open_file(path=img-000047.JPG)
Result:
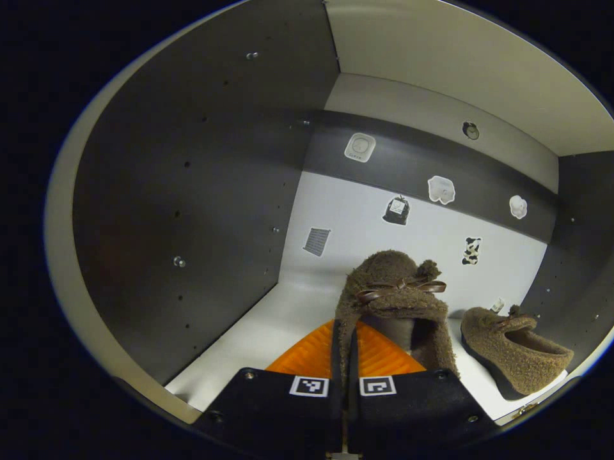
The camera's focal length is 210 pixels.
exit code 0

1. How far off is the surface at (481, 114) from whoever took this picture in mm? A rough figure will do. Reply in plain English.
Close to 178 mm.
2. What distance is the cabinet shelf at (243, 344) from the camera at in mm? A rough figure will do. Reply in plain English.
About 169 mm.
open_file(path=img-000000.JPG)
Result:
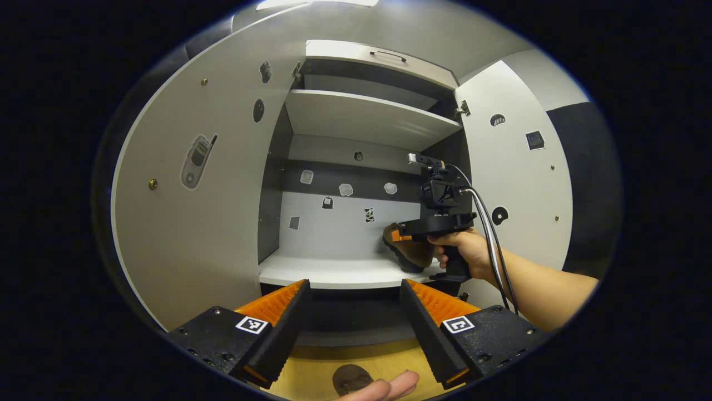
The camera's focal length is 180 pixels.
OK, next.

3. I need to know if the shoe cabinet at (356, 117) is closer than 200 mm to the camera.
No
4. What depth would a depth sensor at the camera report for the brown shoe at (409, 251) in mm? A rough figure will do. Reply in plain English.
Maybe 339 mm.
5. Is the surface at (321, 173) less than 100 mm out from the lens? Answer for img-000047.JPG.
No
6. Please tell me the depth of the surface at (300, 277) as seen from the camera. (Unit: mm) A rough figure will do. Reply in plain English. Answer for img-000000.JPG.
Around 295 mm.
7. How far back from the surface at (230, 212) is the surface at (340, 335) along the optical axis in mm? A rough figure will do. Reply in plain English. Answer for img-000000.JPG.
About 142 mm further away.
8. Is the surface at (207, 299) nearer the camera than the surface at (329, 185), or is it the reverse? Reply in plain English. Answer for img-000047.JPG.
The surface at (207, 299), I think.
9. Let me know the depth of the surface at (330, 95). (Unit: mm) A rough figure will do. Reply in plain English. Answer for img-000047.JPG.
Its depth is about 244 mm.
